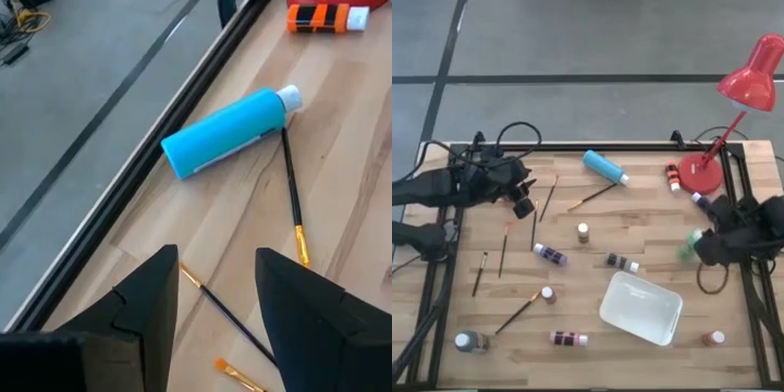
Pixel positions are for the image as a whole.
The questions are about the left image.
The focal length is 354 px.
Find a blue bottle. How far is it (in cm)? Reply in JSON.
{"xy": [226, 131], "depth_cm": 38.1}
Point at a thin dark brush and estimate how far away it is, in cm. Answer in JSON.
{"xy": [239, 325], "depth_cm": 31.1}
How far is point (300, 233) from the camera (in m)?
0.334
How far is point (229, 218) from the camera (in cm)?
37.1
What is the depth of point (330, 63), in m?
0.443
